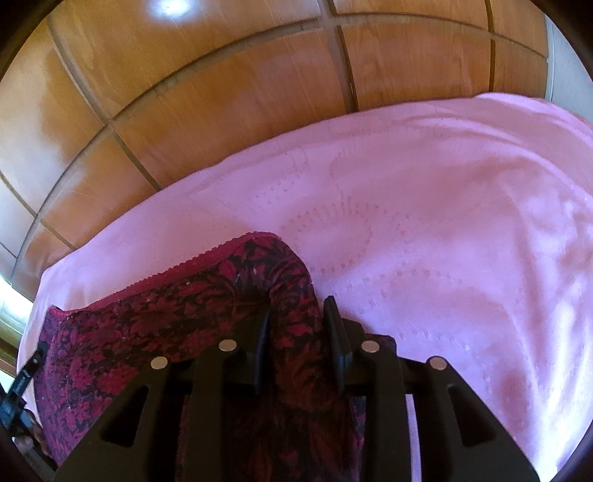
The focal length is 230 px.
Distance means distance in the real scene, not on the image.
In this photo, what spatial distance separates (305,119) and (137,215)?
1.085ft

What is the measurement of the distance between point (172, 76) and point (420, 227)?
36.5cm

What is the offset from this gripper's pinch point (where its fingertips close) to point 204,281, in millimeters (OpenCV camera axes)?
(-62, -14, 17)

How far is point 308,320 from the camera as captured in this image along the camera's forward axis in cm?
10.2

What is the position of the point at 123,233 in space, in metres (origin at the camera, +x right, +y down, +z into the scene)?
(-0.305, -0.027, 0.326)

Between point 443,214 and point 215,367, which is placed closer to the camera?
point 215,367

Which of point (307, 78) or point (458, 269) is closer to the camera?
point (458, 269)

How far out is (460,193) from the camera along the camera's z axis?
6.53 inches

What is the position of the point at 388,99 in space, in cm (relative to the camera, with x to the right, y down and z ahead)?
(16.3, -25.8, 31.0)

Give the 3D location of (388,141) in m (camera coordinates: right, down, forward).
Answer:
(0.117, -0.132, 0.244)

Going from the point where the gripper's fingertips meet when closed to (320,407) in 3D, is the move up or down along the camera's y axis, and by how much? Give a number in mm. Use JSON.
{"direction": "down", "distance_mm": 26}

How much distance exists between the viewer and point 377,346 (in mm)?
76

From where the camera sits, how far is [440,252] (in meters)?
0.139

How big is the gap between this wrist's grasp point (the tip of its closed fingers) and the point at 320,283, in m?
0.029

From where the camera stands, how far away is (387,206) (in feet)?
0.588

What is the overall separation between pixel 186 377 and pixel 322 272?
11.0 centimetres

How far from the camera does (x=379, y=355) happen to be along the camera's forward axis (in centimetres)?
7.1

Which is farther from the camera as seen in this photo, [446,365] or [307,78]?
[307,78]

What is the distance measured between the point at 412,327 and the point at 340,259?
6.9 cm

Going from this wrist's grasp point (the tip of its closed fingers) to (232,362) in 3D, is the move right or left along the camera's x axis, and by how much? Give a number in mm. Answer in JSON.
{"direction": "left", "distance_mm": 23}

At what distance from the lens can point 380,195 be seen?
0.625ft

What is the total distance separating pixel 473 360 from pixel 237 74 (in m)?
0.394

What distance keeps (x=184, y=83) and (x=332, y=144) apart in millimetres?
235

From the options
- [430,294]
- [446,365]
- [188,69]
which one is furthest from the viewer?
[188,69]

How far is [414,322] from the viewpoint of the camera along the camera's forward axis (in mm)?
118

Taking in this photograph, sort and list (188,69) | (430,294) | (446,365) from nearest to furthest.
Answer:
(446,365)
(430,294)
(188,69)

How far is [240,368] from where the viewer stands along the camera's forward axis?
0.070 meters
